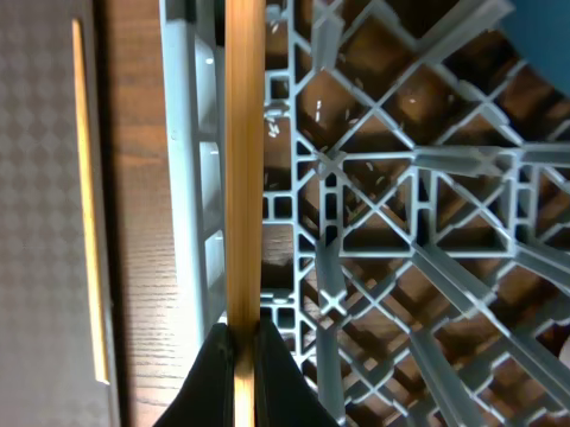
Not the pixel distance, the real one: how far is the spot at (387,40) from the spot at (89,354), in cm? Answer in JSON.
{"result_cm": 27.9}
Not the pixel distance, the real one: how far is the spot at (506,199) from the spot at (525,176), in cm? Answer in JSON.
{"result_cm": 1.5}
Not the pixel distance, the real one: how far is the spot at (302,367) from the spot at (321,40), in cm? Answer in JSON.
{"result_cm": 18.6}
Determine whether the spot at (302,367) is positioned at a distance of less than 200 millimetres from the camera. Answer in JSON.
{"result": false}
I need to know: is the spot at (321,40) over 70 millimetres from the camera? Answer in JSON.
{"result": true}
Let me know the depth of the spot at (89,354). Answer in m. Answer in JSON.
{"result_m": 0.262}
